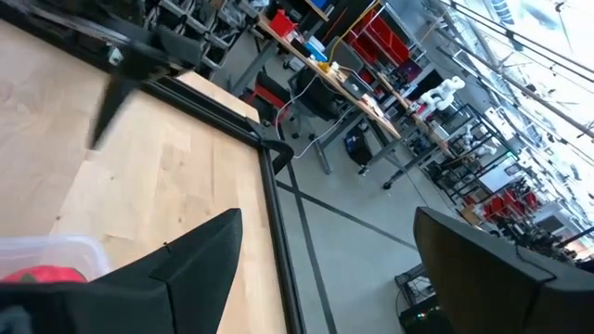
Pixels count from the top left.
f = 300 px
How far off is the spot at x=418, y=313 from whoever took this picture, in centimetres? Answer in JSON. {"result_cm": 203.4}
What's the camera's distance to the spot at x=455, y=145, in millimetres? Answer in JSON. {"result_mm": 4616}
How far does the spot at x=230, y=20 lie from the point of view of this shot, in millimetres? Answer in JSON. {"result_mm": 1882}
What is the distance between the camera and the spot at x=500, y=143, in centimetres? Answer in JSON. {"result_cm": 439.8}
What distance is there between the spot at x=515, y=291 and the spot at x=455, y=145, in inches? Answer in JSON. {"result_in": 202.9}
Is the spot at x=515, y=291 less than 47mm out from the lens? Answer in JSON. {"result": false}
